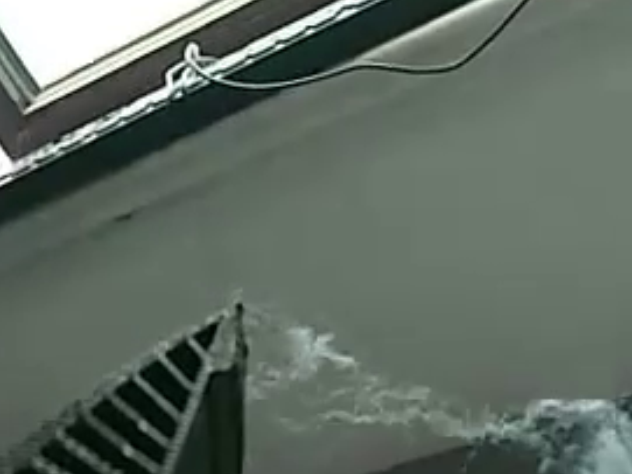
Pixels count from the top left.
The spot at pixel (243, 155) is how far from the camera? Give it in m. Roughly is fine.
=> 0.62 meters.
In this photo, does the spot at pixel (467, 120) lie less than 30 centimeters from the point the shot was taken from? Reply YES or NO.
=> NO
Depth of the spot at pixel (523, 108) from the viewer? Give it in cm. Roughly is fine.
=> That's 60 centimeters.
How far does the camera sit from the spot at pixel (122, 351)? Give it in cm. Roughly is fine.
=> It's 71 centimeters away.
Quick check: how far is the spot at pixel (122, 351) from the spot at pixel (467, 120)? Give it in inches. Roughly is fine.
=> The distance is about 11 inches.
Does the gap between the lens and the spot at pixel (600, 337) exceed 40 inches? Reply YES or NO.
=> NO
